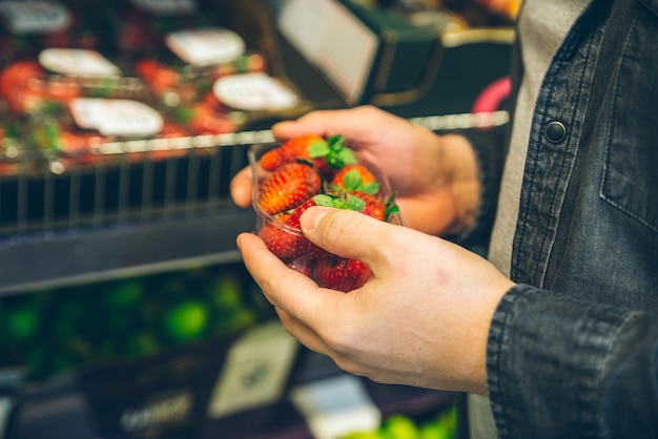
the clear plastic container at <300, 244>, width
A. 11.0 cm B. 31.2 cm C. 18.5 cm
A
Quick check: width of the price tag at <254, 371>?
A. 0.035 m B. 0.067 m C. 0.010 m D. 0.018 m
B
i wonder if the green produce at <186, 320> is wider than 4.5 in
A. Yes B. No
B
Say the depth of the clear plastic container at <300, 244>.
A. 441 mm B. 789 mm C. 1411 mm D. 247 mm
B
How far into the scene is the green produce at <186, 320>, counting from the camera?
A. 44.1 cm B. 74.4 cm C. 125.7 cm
C
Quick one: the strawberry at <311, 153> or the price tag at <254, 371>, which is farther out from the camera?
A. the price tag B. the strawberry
A
